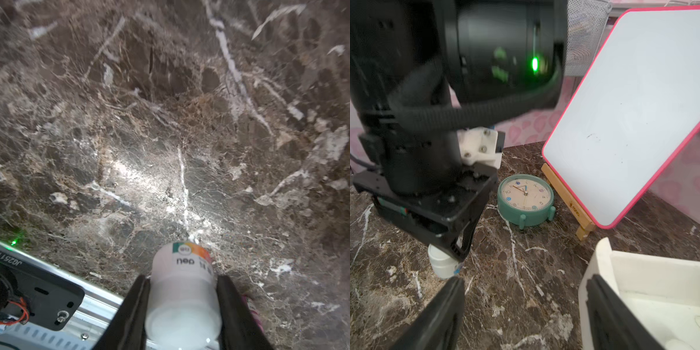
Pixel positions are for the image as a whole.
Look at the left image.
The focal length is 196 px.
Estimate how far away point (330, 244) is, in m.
0.23
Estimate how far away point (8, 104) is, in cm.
15.4
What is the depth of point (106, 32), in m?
0.14
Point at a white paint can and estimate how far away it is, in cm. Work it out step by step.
Pixel: (182, 291)
Endpoints: (148, 296), (217, 296)
Size in pixels = 217 − 148 = 69 px
Real size ≈ 2.7 cm
Distance = focal length × real size / size in pixels = 196 × 2.7 / 69 = 7.7 cm
